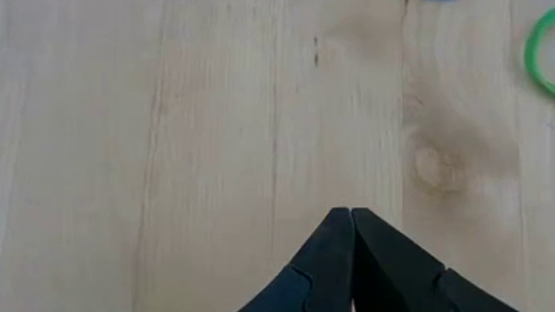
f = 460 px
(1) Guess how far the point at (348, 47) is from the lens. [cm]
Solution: around 17.8 cm
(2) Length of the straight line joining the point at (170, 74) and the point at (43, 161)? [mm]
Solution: around 55 mm
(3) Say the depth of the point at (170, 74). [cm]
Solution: around 17.4 cm
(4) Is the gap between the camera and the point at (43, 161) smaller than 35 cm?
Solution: yes
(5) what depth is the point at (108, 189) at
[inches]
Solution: around 6.5 in
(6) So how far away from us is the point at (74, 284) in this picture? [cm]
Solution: around 15.9 cm
